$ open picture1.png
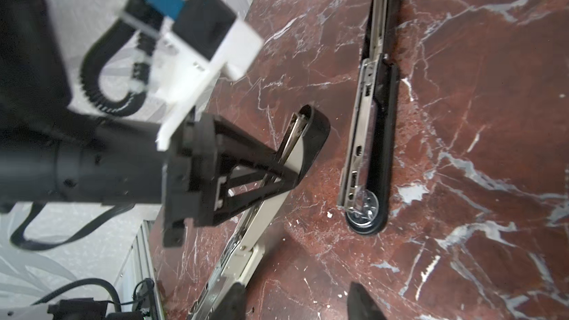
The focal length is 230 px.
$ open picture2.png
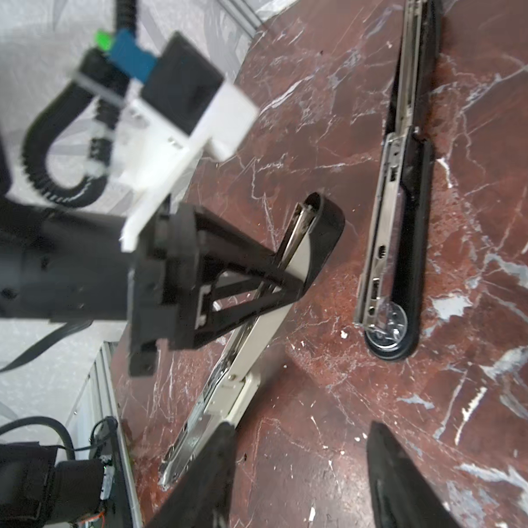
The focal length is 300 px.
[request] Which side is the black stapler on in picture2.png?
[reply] Right.
